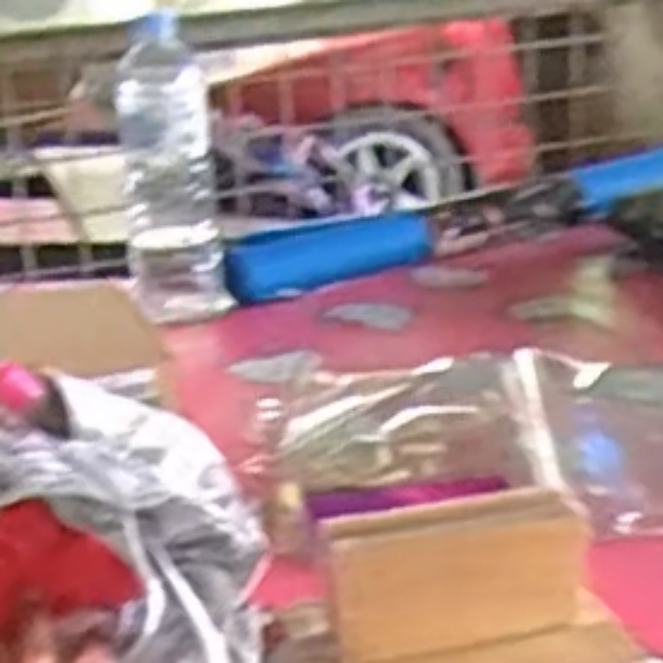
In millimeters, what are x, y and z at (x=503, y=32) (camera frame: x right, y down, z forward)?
(190, -333, 1514)

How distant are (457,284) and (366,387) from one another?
297mm

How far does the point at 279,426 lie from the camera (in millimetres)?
943

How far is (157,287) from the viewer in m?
1.189

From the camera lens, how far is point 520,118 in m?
1.579

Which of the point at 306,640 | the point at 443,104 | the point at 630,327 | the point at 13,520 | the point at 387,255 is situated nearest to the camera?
the point at 13,520

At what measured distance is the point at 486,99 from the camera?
5.029ft

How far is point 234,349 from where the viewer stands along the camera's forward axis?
1184mm

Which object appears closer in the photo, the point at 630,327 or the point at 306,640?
the point at 306,640

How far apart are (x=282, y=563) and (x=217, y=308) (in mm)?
464

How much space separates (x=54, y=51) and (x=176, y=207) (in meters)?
0.237

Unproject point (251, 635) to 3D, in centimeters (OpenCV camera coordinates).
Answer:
(-3.9, 14.7, 64.7)

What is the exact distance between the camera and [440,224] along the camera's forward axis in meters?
1.317

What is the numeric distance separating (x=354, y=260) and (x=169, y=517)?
680 millimetres

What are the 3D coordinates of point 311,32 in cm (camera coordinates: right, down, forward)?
(-2.2, -31.1, 140.3)

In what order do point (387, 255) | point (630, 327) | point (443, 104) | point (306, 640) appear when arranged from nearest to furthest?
point (306, 640) → point (630, 327) → point (387, 255) → point (443, 104)

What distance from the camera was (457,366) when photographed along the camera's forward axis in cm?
103.6

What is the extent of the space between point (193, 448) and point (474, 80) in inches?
34.93

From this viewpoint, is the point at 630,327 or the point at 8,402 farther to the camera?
the point at 630,327

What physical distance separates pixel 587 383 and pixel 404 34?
0.620 meters

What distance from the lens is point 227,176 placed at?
1361 millimetres

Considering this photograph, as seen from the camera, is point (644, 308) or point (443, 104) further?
point (443, 104)

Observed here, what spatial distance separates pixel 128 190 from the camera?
47.53 inches
